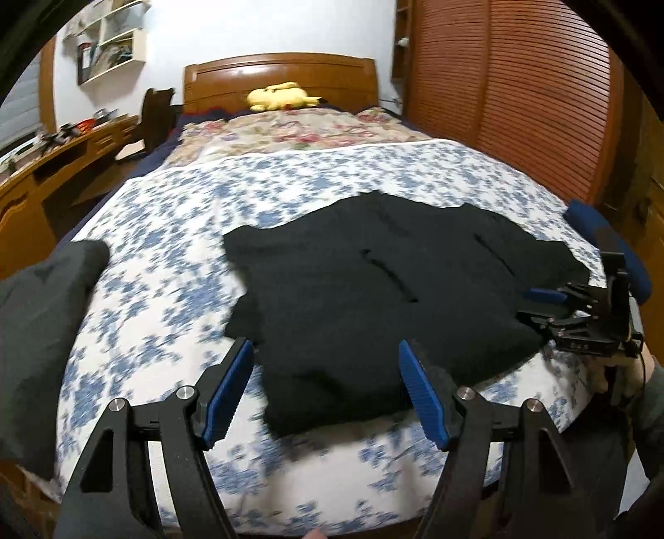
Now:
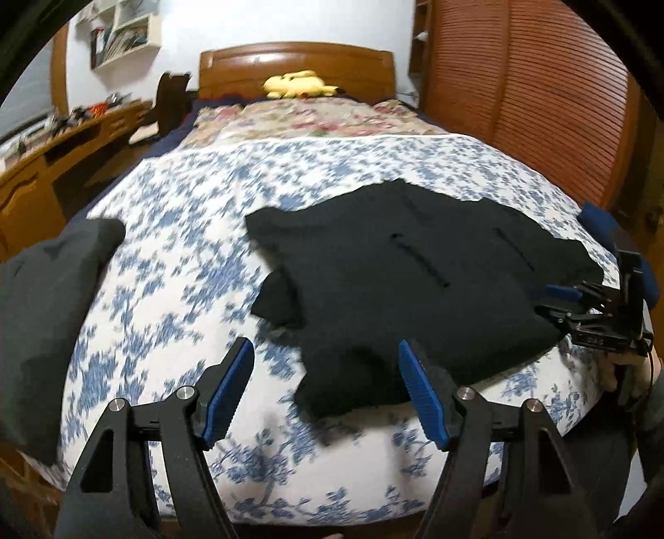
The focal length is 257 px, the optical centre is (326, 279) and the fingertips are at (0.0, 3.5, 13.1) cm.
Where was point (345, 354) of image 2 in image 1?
[308, 375]
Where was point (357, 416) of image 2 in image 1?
[323, 434]
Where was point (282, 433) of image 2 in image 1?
[252, 448]
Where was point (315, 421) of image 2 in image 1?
[282, 439]
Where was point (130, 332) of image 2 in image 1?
[116, 354]
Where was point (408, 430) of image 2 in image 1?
[377, 445]
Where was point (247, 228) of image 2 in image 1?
[225, 248]
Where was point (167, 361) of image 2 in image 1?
[150, 381]
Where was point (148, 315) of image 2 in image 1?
[132, 337]
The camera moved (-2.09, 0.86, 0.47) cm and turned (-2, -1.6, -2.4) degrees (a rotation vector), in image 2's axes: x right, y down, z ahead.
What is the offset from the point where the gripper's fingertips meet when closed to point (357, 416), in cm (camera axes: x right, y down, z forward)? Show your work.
Match in image 1: (323, 434)
Lens distortion: too large to triangulate
Depth: about 14.8 cm
Right of the camera: about 2.0 cm
Down from the camera: about 8.9 cm
From the fingertips = (right, down, depth) - fingertips = (2.0, 8.9, 14.8) - (0.0, 3.5, 13.1) = (2.0, 5.4, 1.7) cm
Is that point where the fingertips would close? no
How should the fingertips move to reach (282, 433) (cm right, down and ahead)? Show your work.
Match in image 1: (252, 448)
Lens distortion: too large to triangulate
Depth: about 13.7 cm
Right of the camera: about -2.7 cm
Down from the camera: about 9.6 cm
From the fingertips = (right, down, depth) - fingertips = (-2.7, 9.6, 13.7) - (0.0, 3.5, 13.1) = (-2.7, 6.1, 0.6) cm
Is that point where the fingertips would close? no
